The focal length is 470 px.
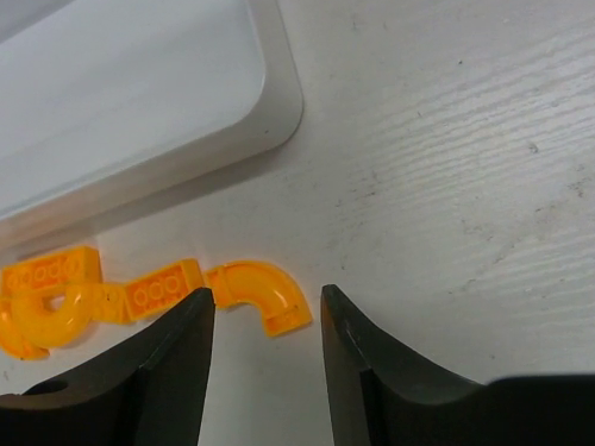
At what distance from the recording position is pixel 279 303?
0.17m

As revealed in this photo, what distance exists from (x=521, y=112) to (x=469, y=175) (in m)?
0.03

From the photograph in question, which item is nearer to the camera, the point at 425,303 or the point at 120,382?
the point at 120,382

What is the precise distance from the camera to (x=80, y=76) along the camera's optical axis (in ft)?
0.68

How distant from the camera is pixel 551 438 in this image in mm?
31

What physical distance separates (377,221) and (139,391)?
0.359ft

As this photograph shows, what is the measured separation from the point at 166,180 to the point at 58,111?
76 millimetres

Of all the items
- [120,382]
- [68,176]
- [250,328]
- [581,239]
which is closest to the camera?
[120,382]

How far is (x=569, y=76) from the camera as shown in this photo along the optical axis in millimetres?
147

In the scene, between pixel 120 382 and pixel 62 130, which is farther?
pixel 62 130

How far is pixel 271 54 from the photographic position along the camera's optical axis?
15.0 cm

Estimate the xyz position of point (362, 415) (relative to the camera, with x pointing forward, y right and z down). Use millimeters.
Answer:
(71, 10, 30)

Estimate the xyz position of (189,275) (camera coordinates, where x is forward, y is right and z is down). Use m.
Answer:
(0.181, -0.042, 0.020)

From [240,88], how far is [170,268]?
0.07m

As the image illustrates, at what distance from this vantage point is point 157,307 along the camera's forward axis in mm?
184

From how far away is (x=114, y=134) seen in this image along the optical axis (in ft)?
0.66

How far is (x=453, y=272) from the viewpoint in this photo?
0.512 feet

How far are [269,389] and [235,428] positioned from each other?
2.3 cm

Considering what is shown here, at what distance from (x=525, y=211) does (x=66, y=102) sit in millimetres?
193

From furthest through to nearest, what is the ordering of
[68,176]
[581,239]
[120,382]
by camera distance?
[68,176] → [581,239] → [120,382]

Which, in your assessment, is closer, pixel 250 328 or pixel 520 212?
pixel 520 212

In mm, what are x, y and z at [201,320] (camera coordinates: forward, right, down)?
(126, -26, 26)

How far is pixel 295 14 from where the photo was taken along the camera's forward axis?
0.18 m
